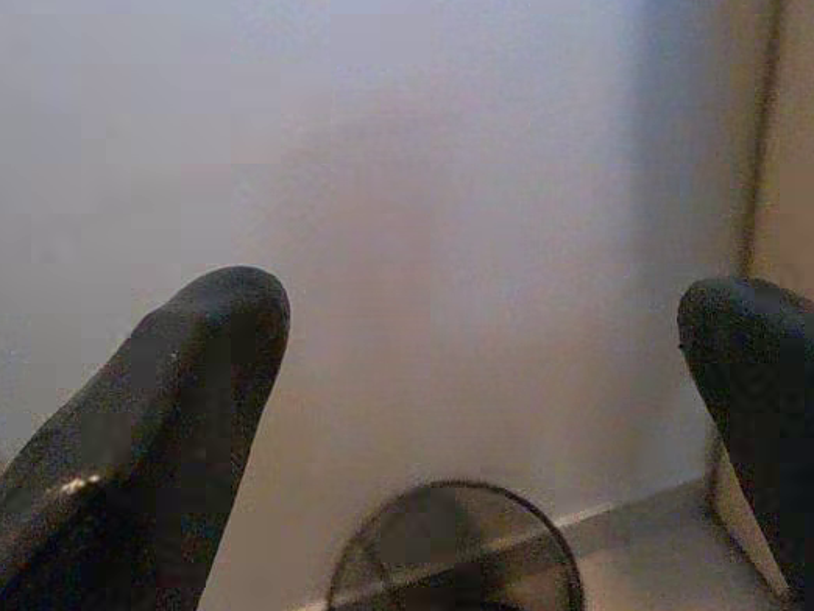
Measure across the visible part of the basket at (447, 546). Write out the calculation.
Real span ≈ 26.6 cm
Opposite edges: (345, 546), (568, 546)
Span in the image = 568 - 345 = 223 px
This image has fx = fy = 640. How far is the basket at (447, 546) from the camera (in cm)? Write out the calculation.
Distance from the camera = focal length · real span / span in the image = 640 · 26.6 / 223 = 76.3 cm
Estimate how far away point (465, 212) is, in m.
0.51
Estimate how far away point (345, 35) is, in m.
0.41
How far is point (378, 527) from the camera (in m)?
0.71
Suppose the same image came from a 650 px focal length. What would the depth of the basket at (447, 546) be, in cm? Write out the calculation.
Distance from the camera = focal length · real span / span in the image = 650 · 26.6 / 223 = 77.5 cm
